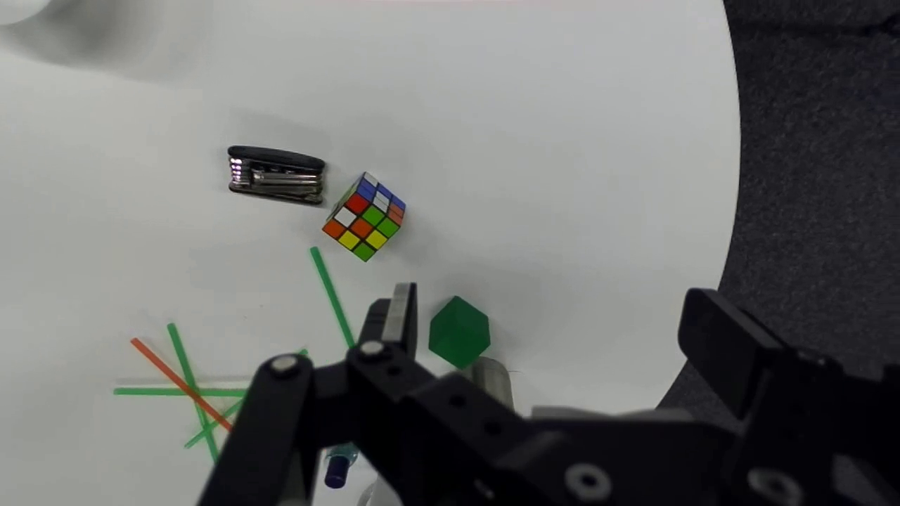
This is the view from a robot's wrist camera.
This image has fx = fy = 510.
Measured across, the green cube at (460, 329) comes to 0.070 m.
